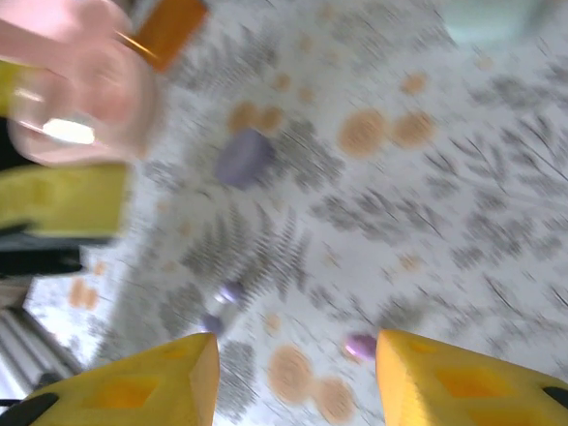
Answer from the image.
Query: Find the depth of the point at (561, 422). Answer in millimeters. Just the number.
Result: 54
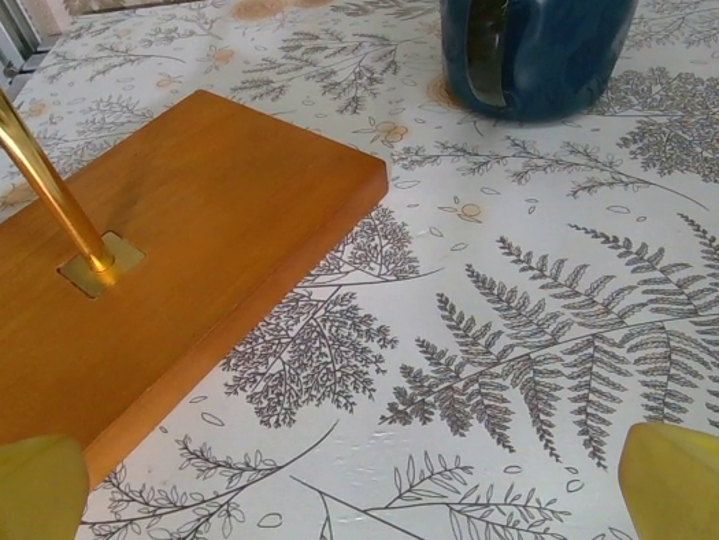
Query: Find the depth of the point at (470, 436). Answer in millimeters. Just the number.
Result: 165
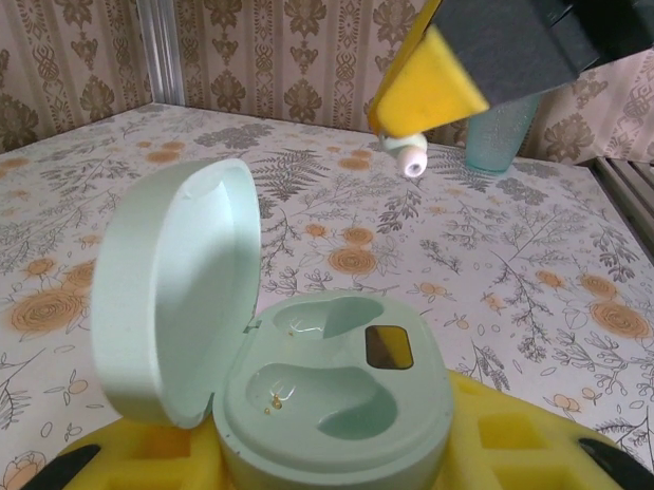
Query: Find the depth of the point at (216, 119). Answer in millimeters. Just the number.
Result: 655
